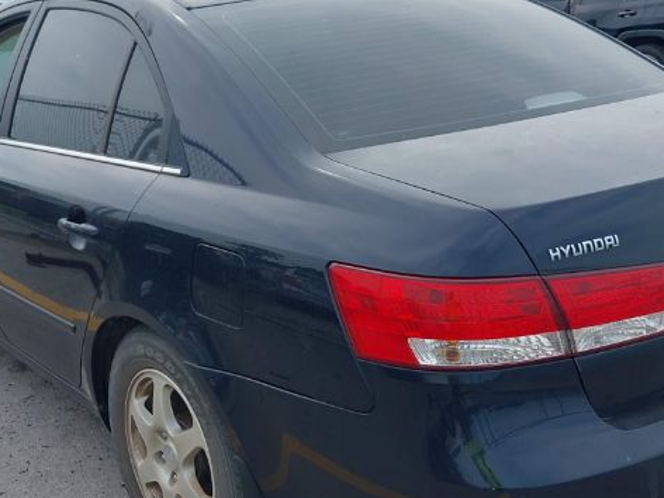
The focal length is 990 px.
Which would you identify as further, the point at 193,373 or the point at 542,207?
the point at 193,373

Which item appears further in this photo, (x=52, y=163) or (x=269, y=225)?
(x=52, y=163)

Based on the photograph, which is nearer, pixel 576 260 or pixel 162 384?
pixel 576 260

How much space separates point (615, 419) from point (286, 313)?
2.40ft

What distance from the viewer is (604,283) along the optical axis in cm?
202

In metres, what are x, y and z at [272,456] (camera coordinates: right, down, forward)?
(-0.14, 0.48, 2.30)

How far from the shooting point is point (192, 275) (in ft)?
7.98

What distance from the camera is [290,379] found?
2192 millimetres

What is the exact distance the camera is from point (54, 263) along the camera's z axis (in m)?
3.06

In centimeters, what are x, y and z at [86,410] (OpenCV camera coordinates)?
(-97, 64, 391)

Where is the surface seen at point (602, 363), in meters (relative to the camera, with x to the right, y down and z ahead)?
(0.55, 0.23, 2.04)

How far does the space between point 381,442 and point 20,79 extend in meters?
2.14

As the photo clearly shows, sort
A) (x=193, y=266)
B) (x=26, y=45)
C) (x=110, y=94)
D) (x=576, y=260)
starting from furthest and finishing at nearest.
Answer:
(x=26, y=45)
(x=110, y=94)
(x=193, y=266)
(x=576, y=260)

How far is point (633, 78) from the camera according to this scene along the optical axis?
3109 millimetres

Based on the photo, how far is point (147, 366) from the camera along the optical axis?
2.70 meters

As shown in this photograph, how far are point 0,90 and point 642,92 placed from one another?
88.0 inches

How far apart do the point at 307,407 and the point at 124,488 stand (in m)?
1.38

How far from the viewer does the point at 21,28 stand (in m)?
3.63

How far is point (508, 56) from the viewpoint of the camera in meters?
3.02

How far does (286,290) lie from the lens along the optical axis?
7.16ft

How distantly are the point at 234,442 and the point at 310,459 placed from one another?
0.26m

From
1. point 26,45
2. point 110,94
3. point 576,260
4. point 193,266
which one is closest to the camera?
point 576,260

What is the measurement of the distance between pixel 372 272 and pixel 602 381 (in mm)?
525
